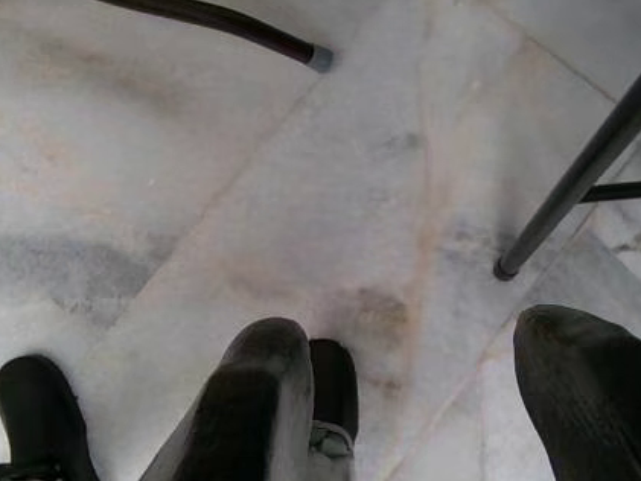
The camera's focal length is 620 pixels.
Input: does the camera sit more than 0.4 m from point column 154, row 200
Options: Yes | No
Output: Yes
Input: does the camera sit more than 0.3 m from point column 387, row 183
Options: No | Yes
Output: Yes
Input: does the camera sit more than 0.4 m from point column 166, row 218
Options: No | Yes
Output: Yes
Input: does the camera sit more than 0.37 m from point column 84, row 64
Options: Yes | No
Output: Yes
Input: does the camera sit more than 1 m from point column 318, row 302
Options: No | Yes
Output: No
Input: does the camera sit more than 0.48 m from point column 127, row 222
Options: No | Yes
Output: Yes
